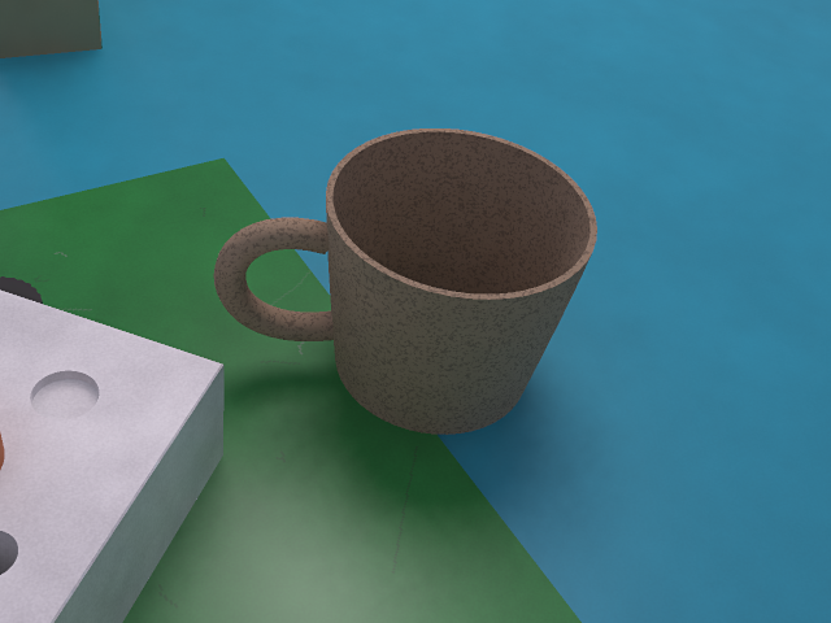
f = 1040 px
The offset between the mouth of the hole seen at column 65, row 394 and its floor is 0.003 m.
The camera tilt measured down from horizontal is 43°.
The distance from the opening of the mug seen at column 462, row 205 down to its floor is 0.063 m.
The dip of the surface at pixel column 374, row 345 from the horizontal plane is 83°.
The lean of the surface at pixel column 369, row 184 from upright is 6°.
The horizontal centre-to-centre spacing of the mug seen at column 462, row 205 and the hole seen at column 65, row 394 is 0.125 m.
